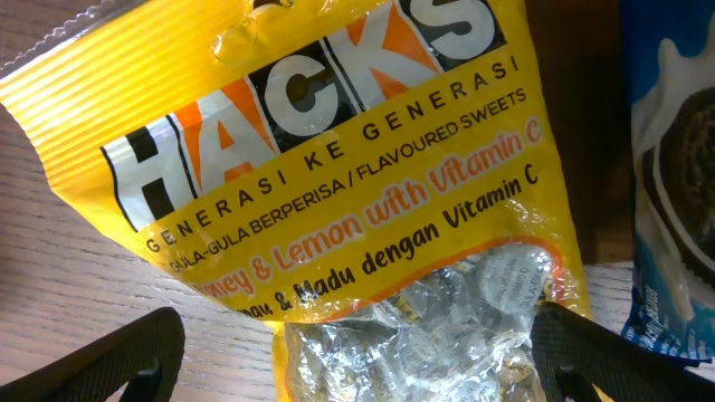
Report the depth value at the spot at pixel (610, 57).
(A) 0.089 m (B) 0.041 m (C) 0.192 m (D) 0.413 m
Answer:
(A) 0.089 m
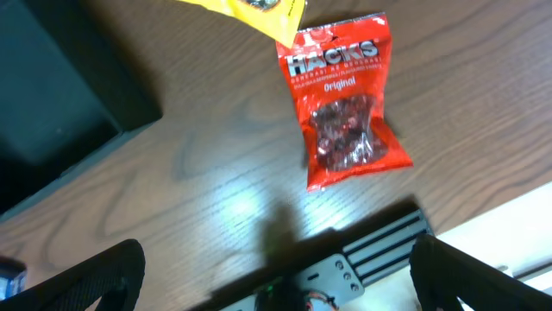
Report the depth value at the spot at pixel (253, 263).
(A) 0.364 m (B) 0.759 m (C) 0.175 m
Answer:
(A) 0.364 m
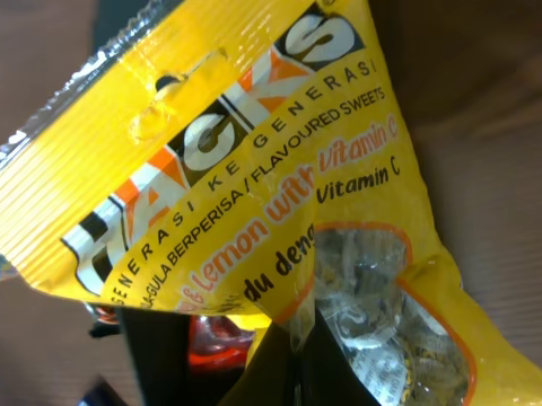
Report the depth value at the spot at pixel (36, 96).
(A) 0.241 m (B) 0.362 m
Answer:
(B) 0.362 m
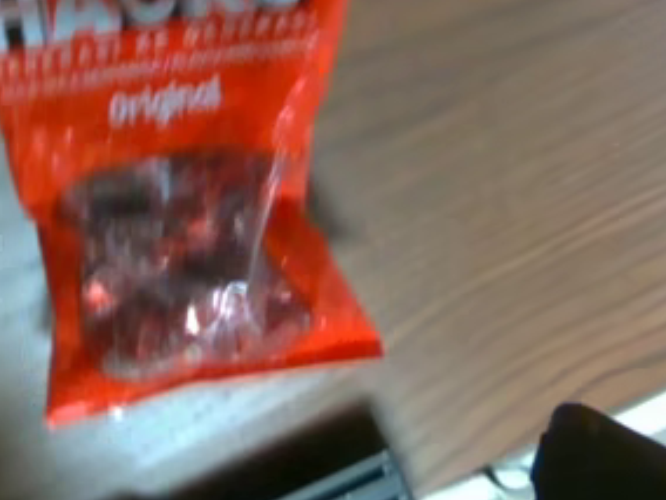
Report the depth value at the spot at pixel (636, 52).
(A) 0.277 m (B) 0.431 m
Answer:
(A) 0.277 m
